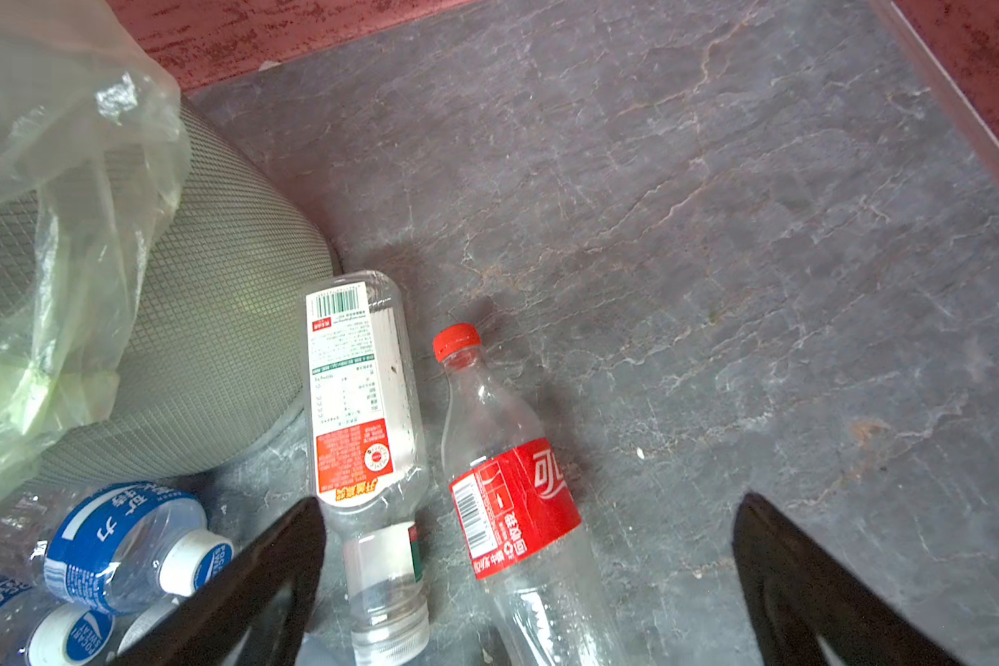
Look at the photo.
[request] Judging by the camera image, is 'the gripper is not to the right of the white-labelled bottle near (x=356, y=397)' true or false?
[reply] false
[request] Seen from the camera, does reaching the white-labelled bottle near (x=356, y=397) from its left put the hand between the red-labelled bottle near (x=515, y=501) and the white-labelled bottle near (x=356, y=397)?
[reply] no
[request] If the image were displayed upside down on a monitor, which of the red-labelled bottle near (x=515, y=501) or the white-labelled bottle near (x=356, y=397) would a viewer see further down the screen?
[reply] the white-labelled bottle
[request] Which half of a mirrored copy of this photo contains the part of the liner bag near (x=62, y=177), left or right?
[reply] right
